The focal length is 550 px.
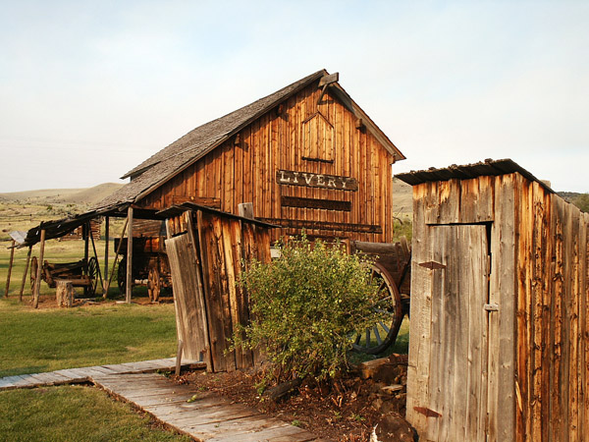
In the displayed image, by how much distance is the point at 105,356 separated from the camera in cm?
1104

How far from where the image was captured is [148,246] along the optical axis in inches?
859

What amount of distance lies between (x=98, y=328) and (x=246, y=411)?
918 cm

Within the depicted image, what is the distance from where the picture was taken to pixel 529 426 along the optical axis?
4844 mm

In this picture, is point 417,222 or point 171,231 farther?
point 171,231

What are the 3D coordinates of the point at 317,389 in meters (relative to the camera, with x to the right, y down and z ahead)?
(0.28, 2.08, 6.82)

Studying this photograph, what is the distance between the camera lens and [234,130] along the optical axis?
18.1 meters

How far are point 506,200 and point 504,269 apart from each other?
602mm

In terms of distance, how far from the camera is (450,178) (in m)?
5.36

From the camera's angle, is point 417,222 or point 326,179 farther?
point 326,179

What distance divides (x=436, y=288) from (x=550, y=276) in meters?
1.05

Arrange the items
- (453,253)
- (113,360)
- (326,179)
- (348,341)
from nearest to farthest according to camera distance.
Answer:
(453,253) → (348,341) → (113,360) → (326,179)

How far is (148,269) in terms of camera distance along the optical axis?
69.7 feet

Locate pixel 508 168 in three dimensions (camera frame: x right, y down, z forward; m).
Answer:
(1.84, -0.45, 4.77)

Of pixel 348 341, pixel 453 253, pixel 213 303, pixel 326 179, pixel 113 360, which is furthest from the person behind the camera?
pixel 326 179

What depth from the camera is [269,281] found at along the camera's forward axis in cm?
704

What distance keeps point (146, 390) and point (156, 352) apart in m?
3.97

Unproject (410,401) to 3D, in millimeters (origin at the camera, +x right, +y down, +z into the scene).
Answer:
(1156, 1790, 5496)

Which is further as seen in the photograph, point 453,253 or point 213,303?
point 213,303

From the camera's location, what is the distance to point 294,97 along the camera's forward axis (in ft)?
64.2

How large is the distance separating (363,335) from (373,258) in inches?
132

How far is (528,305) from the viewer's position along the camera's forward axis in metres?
4.92

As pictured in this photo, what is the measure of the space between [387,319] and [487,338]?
2.57 m
